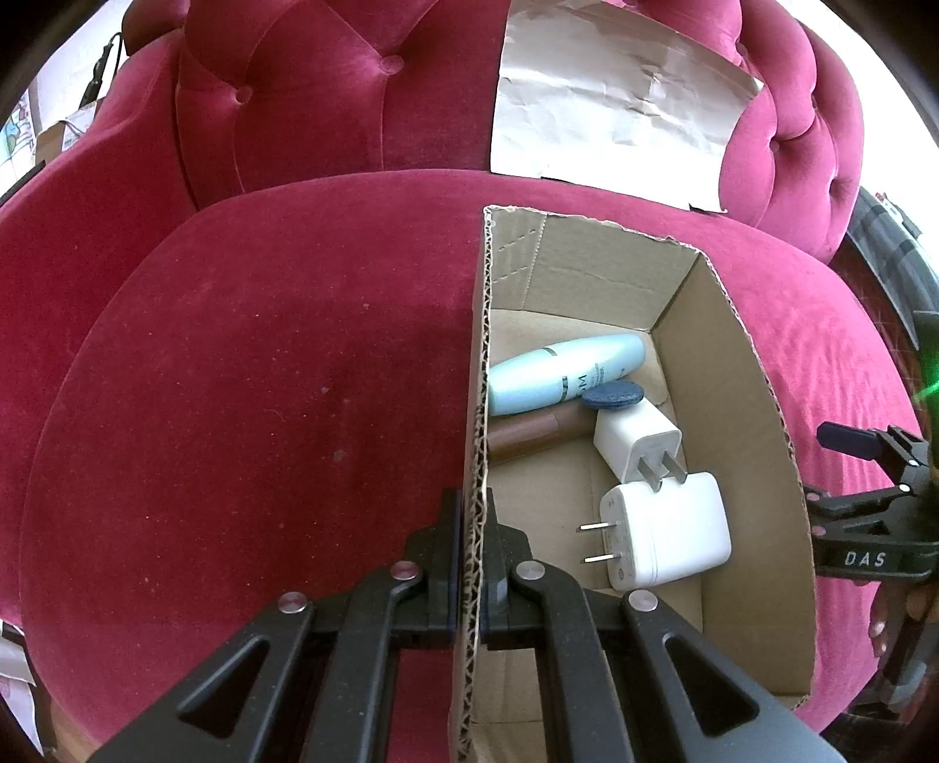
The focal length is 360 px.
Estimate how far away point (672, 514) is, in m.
0.116
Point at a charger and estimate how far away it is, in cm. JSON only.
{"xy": [673, 533], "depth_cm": 11.2}
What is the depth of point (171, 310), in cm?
20.6
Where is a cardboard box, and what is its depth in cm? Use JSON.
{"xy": [556, 276], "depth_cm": 17.6}
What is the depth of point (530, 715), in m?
0.100
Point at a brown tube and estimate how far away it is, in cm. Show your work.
Position in the image: (536, 430)
Endpoints: (536, 409), (545, 449)
Span in pixels = √((545 − 536)² + (449 − 409)²) = 41 px
Physical span ≈ 1.7 cm
Distance = focal length × physical span ÷ span in pixels = 360 × 1.7 ÷ 41 = 14.9 cm
